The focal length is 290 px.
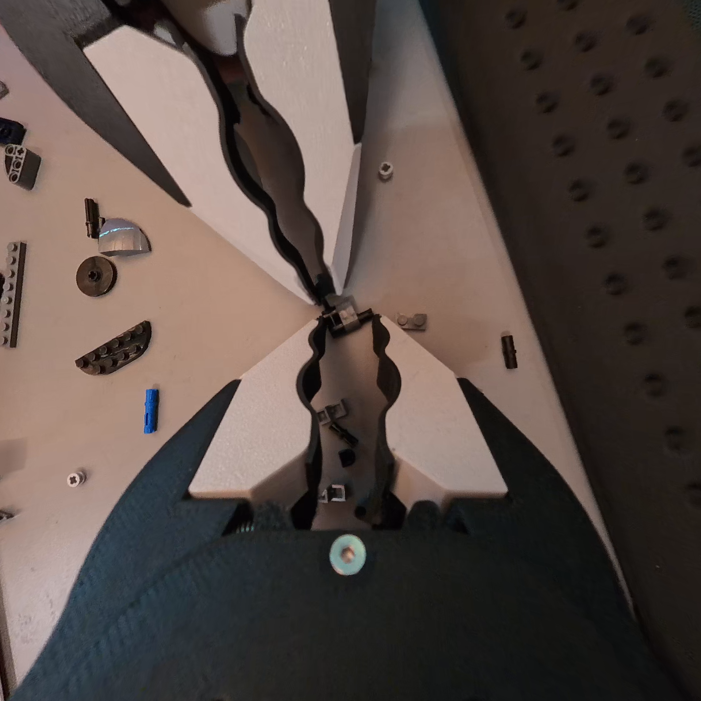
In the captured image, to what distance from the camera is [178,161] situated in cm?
9.3

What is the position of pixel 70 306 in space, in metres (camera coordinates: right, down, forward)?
(-0.166, -0.026, 0.175)

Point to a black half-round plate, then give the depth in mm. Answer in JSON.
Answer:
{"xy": [114, 349], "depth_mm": 167}

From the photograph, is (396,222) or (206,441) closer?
(206,441)

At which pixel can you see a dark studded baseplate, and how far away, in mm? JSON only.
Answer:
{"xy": [614, 265], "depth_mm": 123}

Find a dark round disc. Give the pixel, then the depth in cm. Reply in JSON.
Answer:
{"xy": [95, 275], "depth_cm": 17.0}

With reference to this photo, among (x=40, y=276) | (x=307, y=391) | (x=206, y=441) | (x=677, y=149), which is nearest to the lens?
(x=206, y=441)

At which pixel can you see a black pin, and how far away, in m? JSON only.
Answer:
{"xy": [509, 351], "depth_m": 0.141}

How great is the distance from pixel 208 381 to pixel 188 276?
0.06 meters

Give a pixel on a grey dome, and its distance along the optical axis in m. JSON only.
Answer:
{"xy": [123, 241], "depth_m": 0.166}

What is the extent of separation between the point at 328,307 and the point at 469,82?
0.13 metres

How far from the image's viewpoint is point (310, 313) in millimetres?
158

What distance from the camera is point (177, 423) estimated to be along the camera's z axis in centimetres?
16.2

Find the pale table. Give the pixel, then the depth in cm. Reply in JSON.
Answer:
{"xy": [235, 341], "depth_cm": 16.2}

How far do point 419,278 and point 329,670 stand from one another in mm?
145

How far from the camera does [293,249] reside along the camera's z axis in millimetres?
128

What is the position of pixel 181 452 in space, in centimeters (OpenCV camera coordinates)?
(-4.1, 2.4, 7.1)

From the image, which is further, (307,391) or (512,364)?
(512,364)

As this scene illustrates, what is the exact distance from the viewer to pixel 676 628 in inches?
4.61

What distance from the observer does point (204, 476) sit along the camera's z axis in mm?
65

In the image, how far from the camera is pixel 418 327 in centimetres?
14.9

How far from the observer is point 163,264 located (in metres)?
0.17

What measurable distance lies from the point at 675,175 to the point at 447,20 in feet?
0.42
